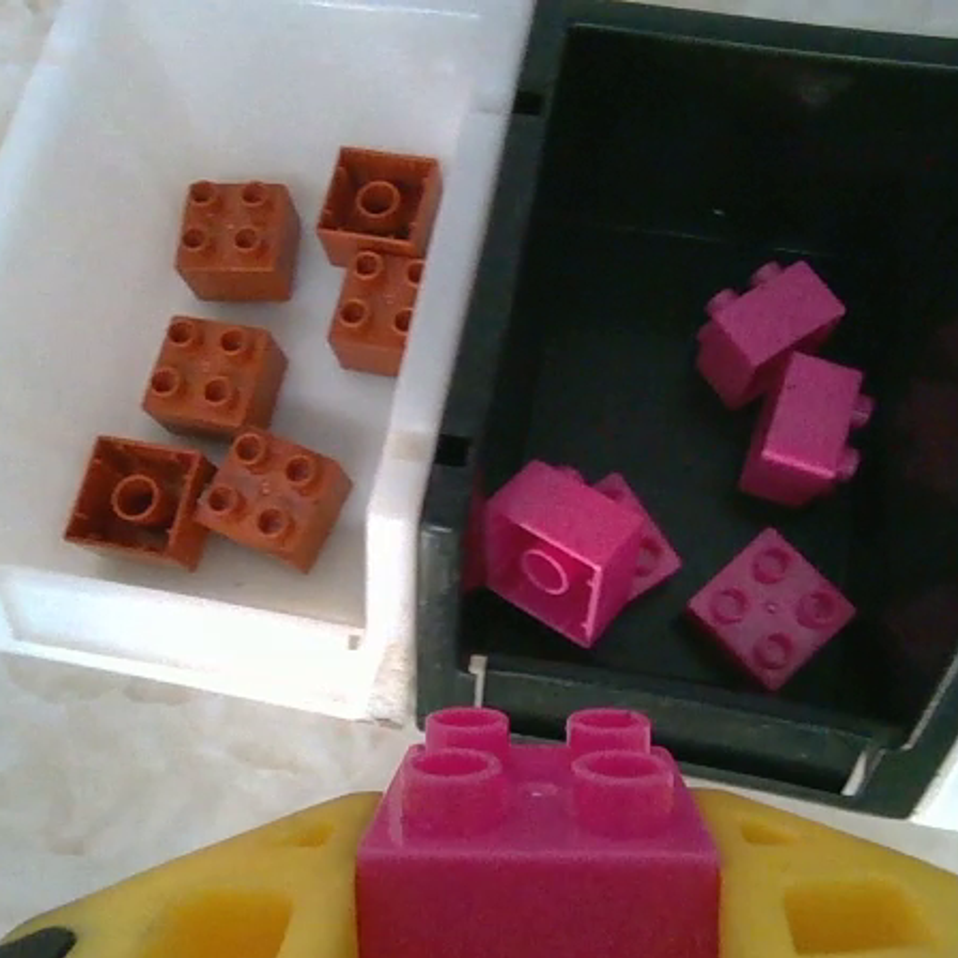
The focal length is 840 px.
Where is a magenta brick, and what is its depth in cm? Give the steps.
Position in the image: (537, 882)
Edges: (358, 867), (719, 867)
Size in pixels = 719 - 358 = 361 px
Real size ≈ 3.1 cm
Depth = focal length × real size / size in pixels = 840 × 3.1 / 361 = 7.2 cm
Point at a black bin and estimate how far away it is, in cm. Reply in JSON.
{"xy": [689, 148], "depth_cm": 23.4}
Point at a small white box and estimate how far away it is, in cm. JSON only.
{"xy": [152, 95], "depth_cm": 24.0}
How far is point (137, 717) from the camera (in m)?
0.242
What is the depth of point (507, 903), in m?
0.069
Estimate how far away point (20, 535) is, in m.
0.217
